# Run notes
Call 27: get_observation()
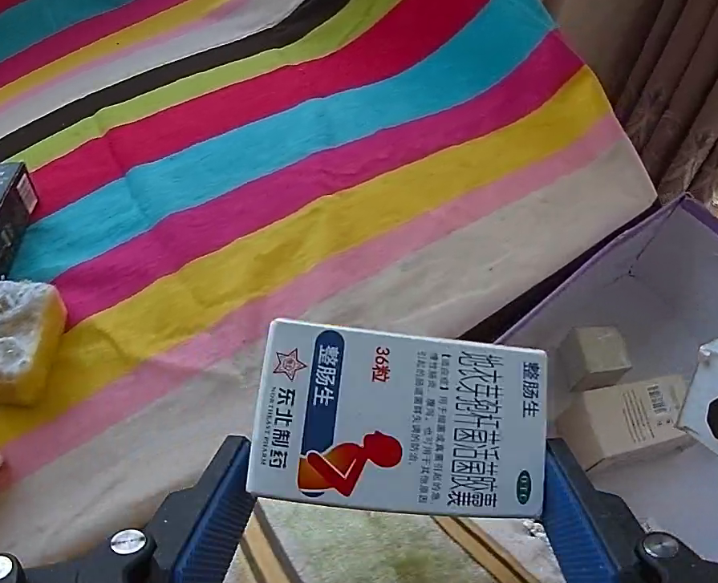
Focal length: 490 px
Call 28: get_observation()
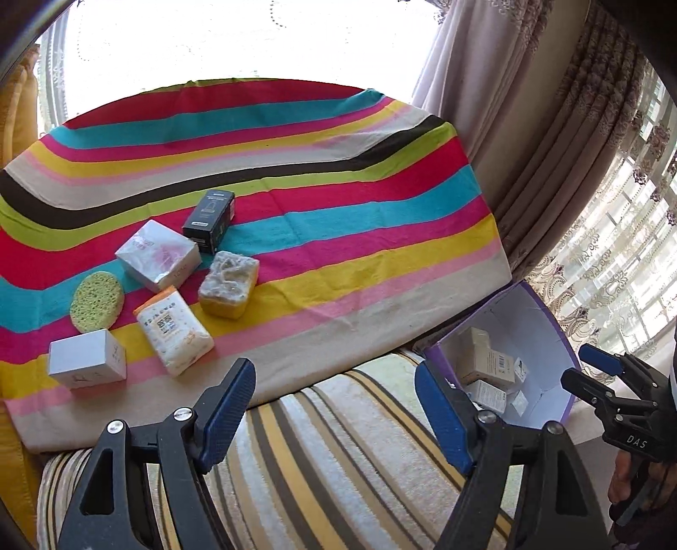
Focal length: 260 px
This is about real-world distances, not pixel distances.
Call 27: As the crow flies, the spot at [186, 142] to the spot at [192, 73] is 0.114 m.
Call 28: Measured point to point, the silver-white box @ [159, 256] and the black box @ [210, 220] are 0.072 m apart.
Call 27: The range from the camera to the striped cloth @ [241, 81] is 0.403 m.
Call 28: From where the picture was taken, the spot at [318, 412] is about 0.178 m away.
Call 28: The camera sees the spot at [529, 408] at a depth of 0.370 m.
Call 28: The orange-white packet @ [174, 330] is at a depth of 0.197 m.
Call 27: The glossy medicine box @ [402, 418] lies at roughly 0.102 m from the camera.
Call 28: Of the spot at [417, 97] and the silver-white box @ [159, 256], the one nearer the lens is the silver-white box @ [159, 256].
